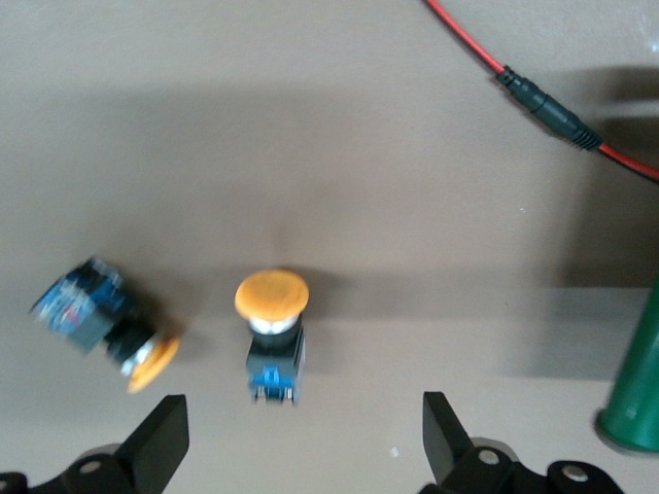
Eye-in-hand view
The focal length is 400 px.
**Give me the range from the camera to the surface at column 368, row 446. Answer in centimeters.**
30.6 centimeters

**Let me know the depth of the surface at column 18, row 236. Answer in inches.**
9.4 inches

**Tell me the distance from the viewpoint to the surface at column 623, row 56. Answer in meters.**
0.178 meters

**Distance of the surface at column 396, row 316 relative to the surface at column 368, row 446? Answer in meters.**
0.124 meters

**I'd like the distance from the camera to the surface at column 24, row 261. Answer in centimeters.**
24.6 centimeters

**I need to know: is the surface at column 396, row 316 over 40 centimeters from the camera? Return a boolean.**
false

